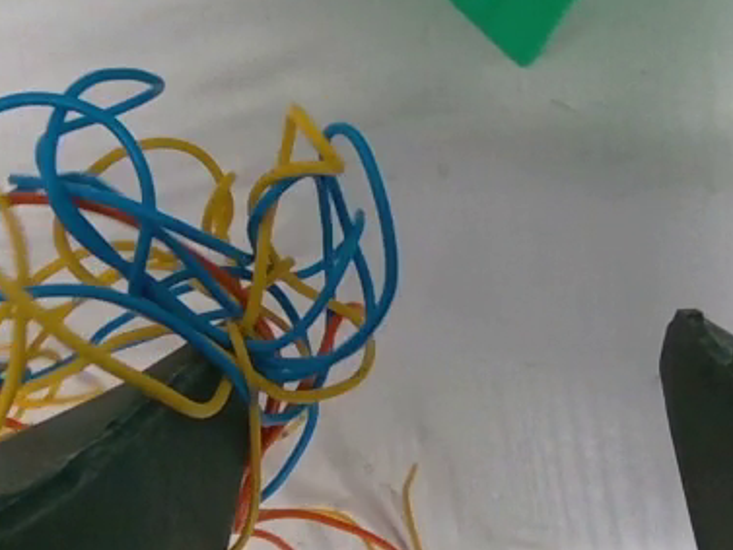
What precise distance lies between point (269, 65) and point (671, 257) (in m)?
0.102

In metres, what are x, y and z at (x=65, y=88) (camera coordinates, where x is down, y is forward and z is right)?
(-0.047, 0.216, -0.074)

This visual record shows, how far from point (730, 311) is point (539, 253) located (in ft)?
0.143

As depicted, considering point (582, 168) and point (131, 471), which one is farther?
point (582, 168)

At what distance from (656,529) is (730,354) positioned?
0.298 ft

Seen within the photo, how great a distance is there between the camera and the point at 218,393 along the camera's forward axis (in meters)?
0.126

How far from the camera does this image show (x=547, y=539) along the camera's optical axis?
19.8 centimetres

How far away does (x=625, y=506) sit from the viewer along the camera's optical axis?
19.0cm

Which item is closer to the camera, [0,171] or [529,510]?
[529,510]

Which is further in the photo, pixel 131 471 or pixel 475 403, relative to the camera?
pixel 475 403

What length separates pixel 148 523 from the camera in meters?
0.101

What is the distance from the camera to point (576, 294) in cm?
18.5

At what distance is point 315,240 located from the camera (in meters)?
0.201

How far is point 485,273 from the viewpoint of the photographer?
0.191m

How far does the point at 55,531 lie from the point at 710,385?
85 mm

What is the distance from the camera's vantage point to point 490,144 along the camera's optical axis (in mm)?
185

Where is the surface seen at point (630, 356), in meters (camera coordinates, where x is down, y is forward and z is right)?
(0.018, 0.184, 0.060)

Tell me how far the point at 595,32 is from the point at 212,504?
121 millimetres

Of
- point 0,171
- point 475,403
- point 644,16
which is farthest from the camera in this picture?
point 0,171

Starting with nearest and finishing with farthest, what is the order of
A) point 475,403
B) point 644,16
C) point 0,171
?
1. point 644,16
2. point 475,403
3. point 0,171

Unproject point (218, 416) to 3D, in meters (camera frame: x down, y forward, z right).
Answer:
(0.021, 0.127, -0.021)

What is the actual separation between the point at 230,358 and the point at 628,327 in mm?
94

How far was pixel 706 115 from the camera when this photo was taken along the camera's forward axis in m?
0.170
